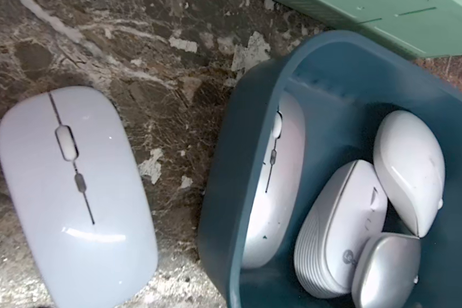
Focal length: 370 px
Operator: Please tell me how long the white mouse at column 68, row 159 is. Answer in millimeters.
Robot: 107 millimeters
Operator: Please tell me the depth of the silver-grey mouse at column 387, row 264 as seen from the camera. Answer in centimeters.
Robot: 24.6 centimeters
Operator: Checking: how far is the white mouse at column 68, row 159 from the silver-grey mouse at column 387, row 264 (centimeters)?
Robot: 21.1 centimeters
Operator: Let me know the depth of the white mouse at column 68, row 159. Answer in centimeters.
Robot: 16.9 centimeters
